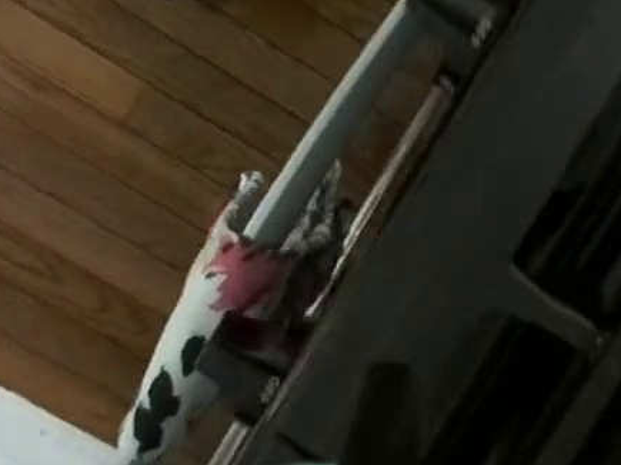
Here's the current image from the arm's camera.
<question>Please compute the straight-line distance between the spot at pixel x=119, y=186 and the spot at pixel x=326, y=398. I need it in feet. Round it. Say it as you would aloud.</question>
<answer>three feet</answer>
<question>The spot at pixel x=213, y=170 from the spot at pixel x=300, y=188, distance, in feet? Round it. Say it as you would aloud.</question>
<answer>three feet</answer>
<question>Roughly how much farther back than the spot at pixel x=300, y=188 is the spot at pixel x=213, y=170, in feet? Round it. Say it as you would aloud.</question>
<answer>three feet</answer>
